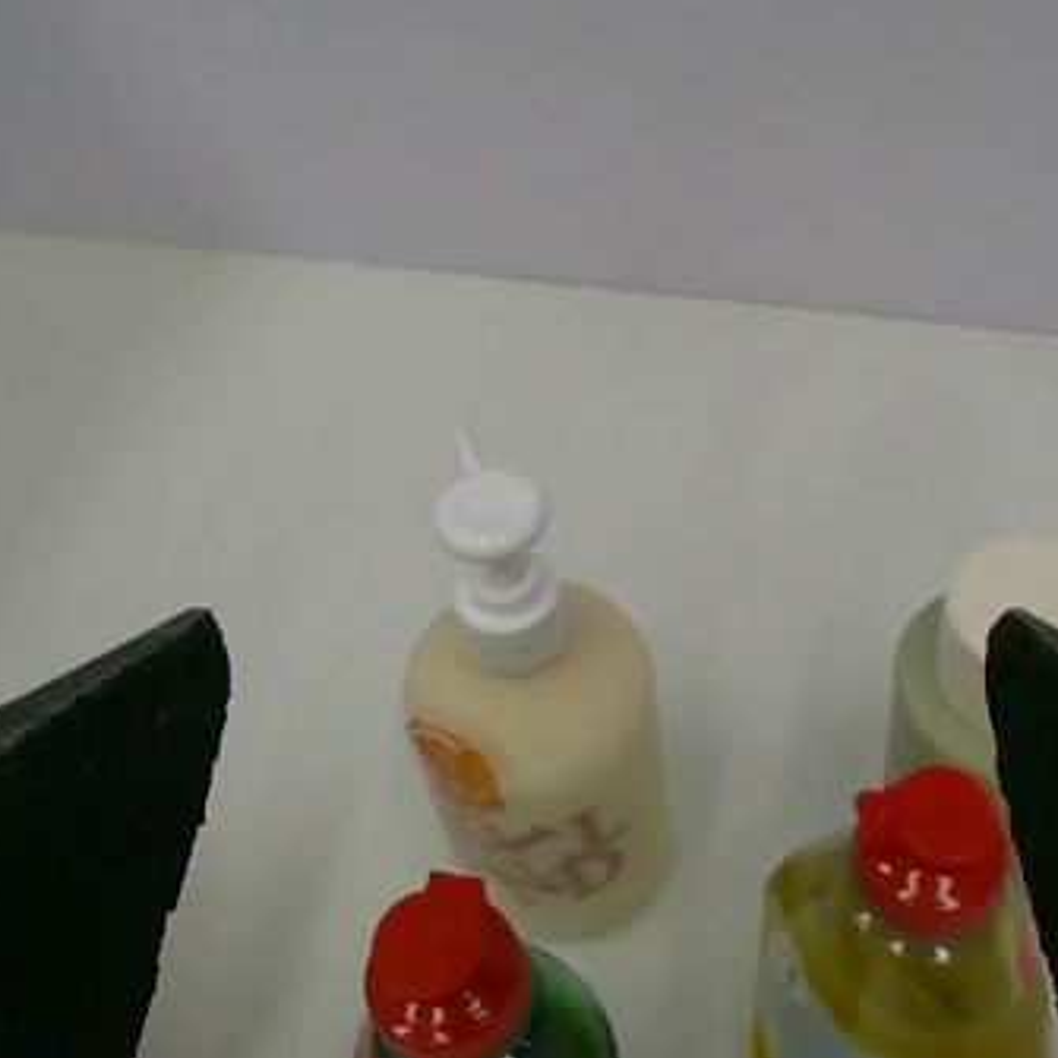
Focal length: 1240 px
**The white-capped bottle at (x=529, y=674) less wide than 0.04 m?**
no

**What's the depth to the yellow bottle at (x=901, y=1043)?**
0.258 m

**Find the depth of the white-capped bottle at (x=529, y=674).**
0.351 m

